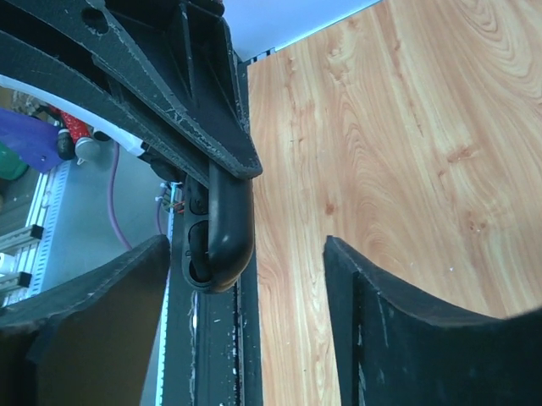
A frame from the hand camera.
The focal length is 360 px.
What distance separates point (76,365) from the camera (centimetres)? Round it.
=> Its depth is about 7cm.
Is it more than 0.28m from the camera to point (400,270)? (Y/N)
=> Y.
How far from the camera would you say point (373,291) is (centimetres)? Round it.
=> It's 9cm away.
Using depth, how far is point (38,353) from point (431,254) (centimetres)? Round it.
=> My estimate is 41cm.
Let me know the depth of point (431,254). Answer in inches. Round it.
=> That's 16in.
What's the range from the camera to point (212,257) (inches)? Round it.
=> I'd say 6in.
